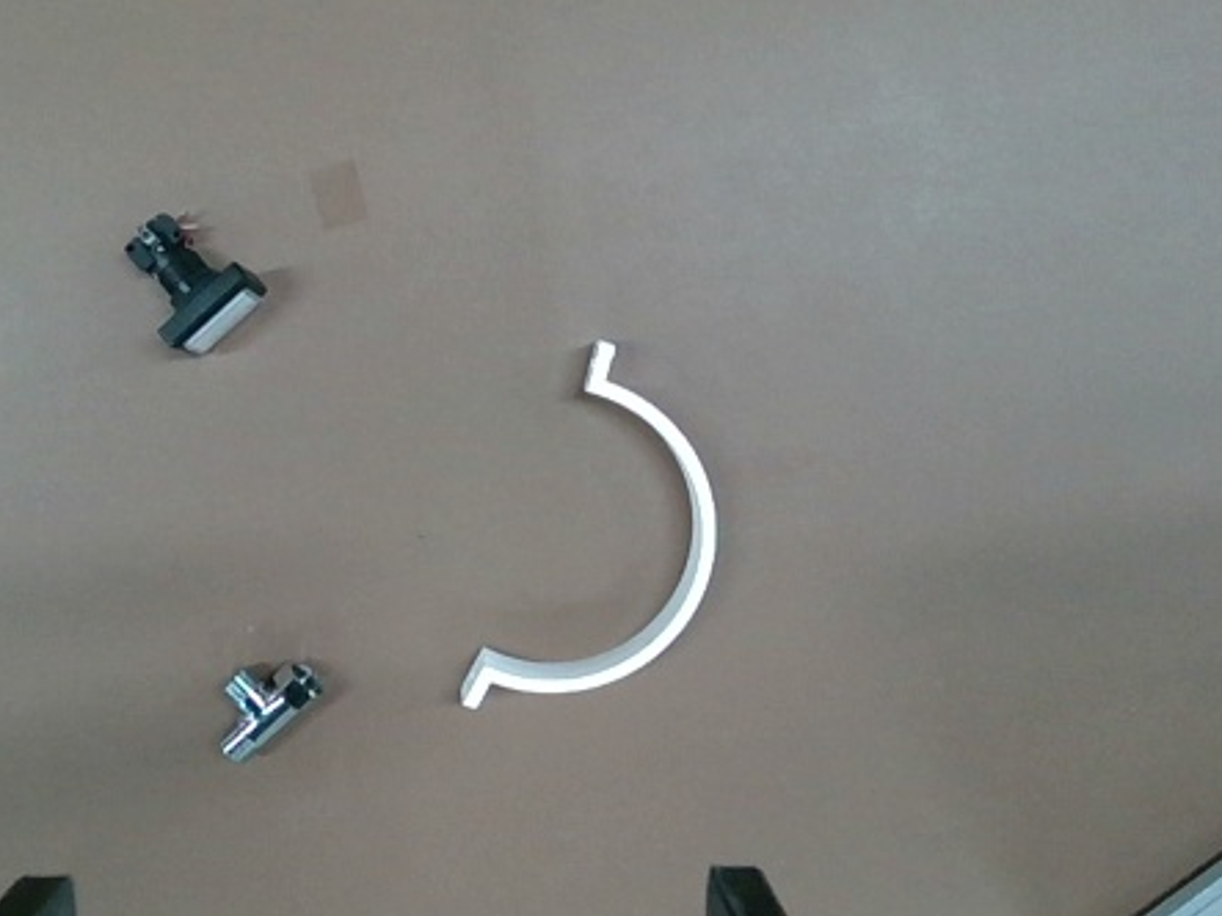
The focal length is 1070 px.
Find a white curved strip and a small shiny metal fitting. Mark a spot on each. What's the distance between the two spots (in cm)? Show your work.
White curved strip: at (495, 671), depth ≈ 54.0 cm
Small shiny metal fitting: at (268, 707), depth ≈ 54.1 cm
Offset across the image ≈ 11.6 cm
Depth offset = 54.1 - 54.0 = 0.1 cm
Straight-line distance = √(offset across the image² + depth offset²) = √(11.6² + 0.1²) = 11.6 cm
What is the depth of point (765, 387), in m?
0.537
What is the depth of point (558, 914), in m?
0.576
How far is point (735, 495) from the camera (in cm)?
54.4
